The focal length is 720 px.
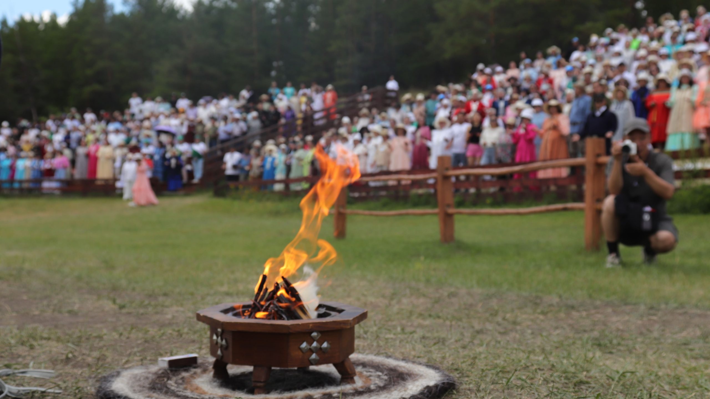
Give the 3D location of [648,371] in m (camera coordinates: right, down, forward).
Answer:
(1.62, 0.95, 3.98)

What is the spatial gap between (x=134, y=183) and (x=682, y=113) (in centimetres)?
1559

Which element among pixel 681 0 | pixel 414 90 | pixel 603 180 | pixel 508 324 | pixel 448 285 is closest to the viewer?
pixel 508 324

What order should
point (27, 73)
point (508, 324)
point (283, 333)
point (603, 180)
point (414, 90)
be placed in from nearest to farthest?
point (283, 333) → point (508, 324) → point (603, 180) → point (414, 90) → point (27, 73)

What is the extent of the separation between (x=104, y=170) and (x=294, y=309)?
1008 inches

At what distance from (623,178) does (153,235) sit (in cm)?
946

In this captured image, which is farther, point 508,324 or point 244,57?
point 244,57

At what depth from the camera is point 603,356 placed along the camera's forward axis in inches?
172

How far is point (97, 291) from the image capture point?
7.30 metres

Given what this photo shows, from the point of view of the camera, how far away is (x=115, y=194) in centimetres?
2631

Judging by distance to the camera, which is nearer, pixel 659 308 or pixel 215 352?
pixel 215 352

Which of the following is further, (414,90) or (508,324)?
(414,90)

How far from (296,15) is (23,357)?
54.1 meters

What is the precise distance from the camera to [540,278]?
24.5 feet

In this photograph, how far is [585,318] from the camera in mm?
5598

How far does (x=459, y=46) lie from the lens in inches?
1571

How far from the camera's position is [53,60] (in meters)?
57.9

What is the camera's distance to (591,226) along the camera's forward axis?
8.80m

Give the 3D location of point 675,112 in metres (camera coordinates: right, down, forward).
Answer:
(6.48, -1.75, 14.54)

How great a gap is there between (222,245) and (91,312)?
5.60 meters

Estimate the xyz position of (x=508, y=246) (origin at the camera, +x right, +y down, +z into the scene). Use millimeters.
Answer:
(2193, 675, 10305)

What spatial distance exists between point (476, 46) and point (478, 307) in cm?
3519

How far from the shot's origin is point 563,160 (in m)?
9.28
